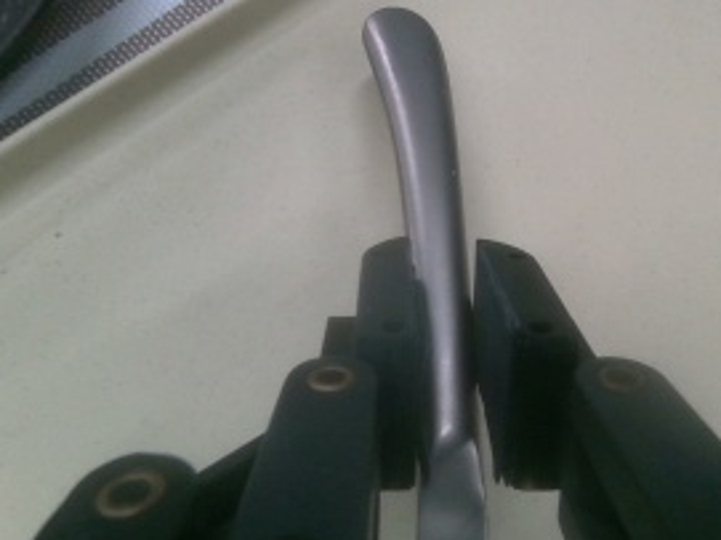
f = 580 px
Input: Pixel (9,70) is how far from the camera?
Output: 157 mm.
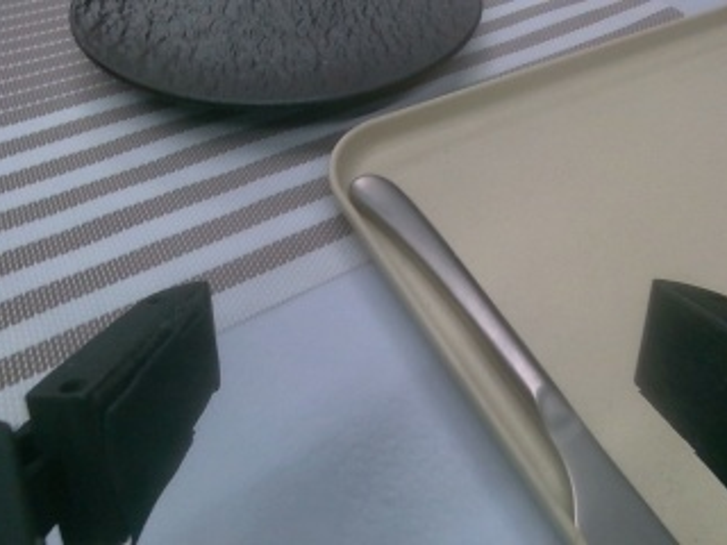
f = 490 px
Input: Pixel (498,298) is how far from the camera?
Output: 174 mm.
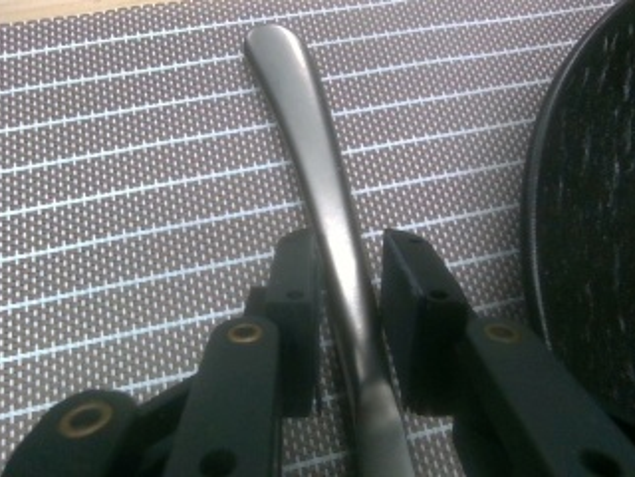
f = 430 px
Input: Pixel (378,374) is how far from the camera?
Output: 88 mm.
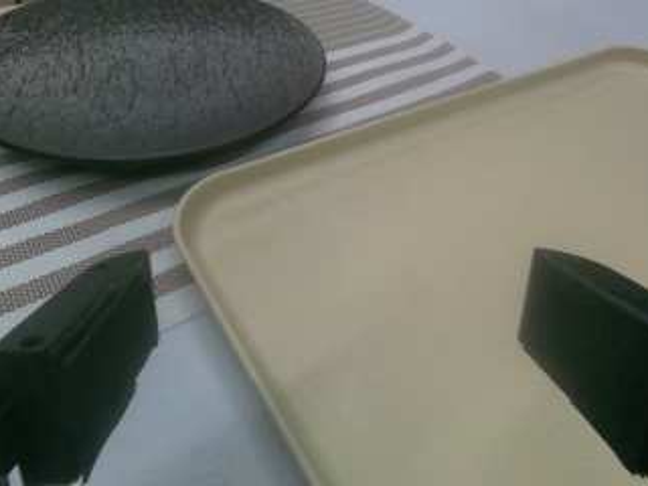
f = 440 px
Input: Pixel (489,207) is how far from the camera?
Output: 227 mm.
